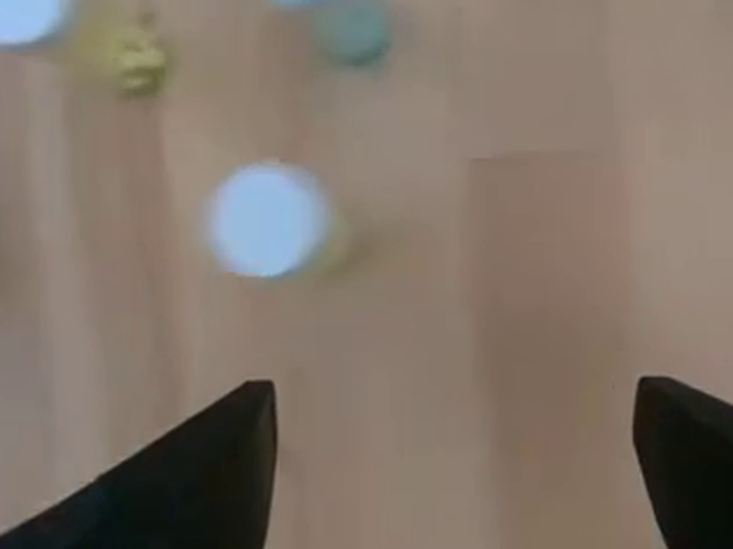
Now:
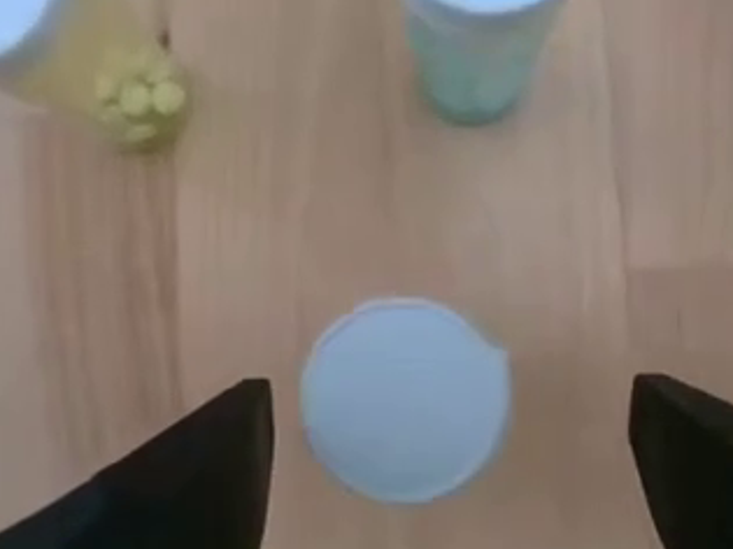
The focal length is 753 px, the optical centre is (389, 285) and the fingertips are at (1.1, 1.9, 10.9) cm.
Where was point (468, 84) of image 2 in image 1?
[332, 40]
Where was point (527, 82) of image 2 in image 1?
[388, 31]
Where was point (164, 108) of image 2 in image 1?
[150, 65]
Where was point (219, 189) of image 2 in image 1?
[191, 119]
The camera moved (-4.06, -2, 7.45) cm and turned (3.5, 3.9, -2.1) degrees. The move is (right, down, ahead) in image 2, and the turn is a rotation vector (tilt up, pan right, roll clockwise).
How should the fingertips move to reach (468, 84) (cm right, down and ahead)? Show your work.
Match in image 1: (332, 40)
Lens distortion: small
Without the rotation = (332, 40) rotated by (-3.5, -3.9, 2.1) degrees = (290, 86)
Disparity in x = 290 - 468 = -178 px
Pixels from centre = 290 - 389 = -99 px
Depth = (focal length × move right - pixels from centre × move ahead) / disparity = (753 × (-4.06) - (-99) × 7.45) / (-178) = (-3057.18 - (-737.55)) / (-178) = -2319.63 / (-178) = 13.0 cm
Right of the camera = (x - centre x) × depth / focal length = (468 - 389) × 13.0 / 753 = 1.4 cm
Down from the camera = (y - centre y) × depth / focal length = (84 - 285) × 13.0 / 753 = -3.5 cm
Offset = (right, down, depth) - fingertips = (1.4, -3.5, 13.0) - (1.1, 1.9, 10.9) = (0.3, -5.4, 2.1) cm
Between the fingers? no
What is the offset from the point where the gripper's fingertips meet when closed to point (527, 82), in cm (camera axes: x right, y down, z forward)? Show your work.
Match in image 1: (388, 31)
Lens distortion: small
Without the rotation = (388, 31) rotated by (-3.5, -3.9, 2.1) degrees = (345, 80)
Disparity in x = 345 - 527 = -182 px
Pixels from centre = 345 - 389 = -44 px
Depth = (focal length × move right - pixels from centre × move ahead) / disparity = (753 × (-4.06) - (-44) × 7.45) / (-182) = (-3057.18 - (-327.8)) / (-182) = -2729.38 / (-182) = 15.0 cm
Right of the camera = (x - centre x) × depth / focal length = (527 - 389) × 15.0 / 753 = 2.7 cm
Down from the camera = (y - centre y) × depth / focal length = (82 - 285) × 15.0 / 753 = -4.0 cm
Offset = (right, down, depth) - fingertips = (2.7, -4.0, 15.0) - (1.1, 1.9, 10.9) = (1.6, -5.9, 4.1) cm
Between the fingers? no
